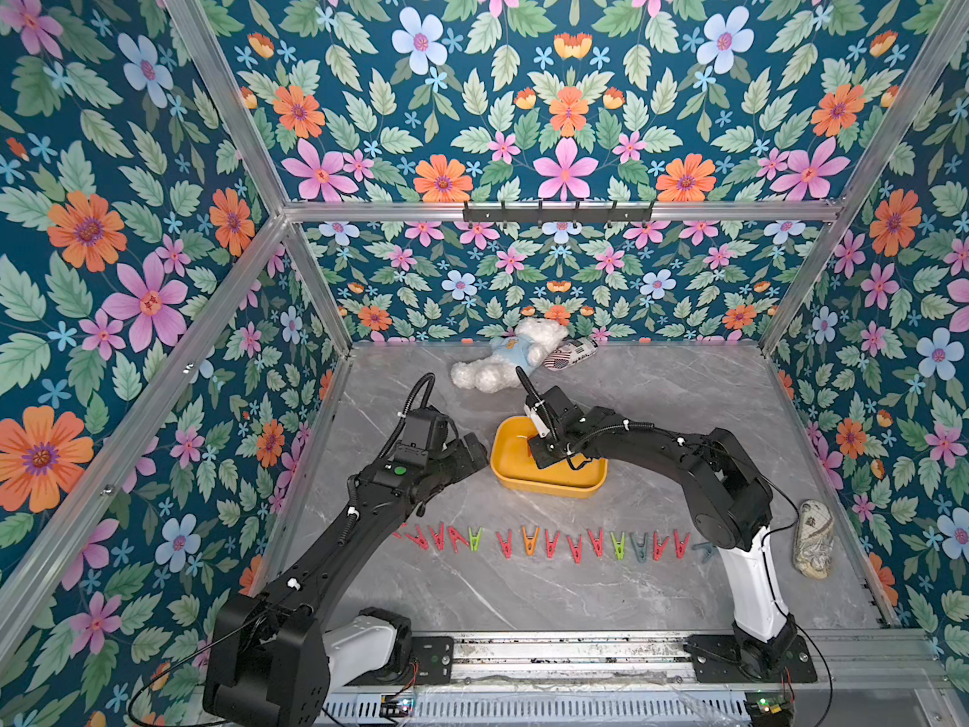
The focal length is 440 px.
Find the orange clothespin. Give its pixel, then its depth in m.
(529, 541), 0.874 m
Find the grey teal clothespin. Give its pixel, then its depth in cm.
(640, 550), 86.1 cm
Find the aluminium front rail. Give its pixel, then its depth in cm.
(880, 660), 76.3 cm
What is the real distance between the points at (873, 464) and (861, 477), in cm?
4.4
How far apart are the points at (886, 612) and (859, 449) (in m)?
0.31
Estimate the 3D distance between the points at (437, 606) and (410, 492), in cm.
34.5
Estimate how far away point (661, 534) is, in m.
0.90
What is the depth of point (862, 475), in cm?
93.0
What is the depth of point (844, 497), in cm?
98.3
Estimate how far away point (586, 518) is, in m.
0.92
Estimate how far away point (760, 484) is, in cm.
56.9
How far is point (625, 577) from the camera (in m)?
0.84
